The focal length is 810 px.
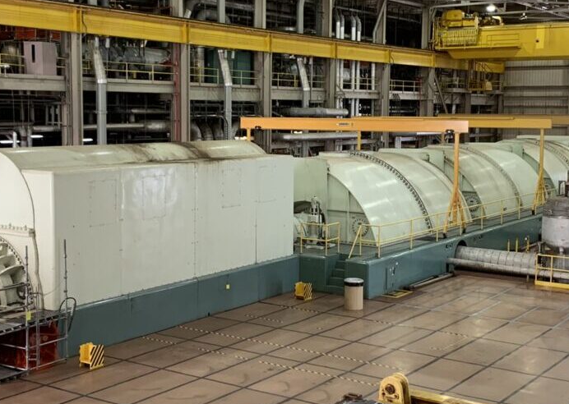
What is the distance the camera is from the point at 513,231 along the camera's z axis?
2284 cm

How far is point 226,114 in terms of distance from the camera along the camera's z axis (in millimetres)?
30060

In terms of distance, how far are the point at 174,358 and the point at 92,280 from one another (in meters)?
1.77

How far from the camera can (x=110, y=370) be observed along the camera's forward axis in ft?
39.0

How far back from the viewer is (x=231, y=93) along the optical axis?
30.5 m

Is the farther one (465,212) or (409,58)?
(409,58)

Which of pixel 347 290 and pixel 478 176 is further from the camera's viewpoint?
pixel 478 176

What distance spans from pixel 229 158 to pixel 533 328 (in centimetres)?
646

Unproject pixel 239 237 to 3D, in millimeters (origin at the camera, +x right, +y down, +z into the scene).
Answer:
(-878, 694, 15726)

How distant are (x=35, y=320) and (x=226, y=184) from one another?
190 inches

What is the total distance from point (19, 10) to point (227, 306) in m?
12.1

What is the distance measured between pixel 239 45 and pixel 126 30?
18.5ft

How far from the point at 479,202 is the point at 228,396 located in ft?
44.0

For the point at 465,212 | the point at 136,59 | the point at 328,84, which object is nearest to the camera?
the point at 465,212

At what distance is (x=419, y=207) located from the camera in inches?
784

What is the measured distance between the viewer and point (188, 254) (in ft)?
47.6

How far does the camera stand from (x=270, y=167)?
1629cm

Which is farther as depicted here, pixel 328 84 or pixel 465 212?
pixel 328 84

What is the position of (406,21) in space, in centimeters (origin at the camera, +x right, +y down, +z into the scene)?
(722, -1071, 4805)

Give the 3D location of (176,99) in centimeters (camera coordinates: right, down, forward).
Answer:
(-381, -360, 2829)

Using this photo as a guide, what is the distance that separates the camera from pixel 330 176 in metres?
18.7

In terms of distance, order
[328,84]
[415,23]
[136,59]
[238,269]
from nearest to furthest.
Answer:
[238,269]
[136,59]
[328,84]
[415,23]

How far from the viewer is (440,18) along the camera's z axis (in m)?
42.6
